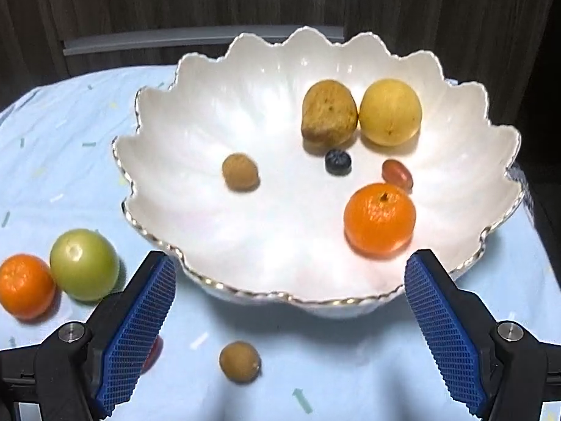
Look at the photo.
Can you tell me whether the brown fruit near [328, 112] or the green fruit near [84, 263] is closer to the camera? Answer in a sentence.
The green fruit is nearer the lens.
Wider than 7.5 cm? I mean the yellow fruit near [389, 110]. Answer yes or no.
no
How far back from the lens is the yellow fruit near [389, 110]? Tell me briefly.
Somewhere near 28.7 cm.
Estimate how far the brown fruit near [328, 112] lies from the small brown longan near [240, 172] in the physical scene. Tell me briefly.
Approximately 8.8 cm.
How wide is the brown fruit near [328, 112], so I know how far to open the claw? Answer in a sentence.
My estimate is 4.5 cm.
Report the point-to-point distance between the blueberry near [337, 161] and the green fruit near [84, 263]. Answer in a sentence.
I get 19.6 cm.
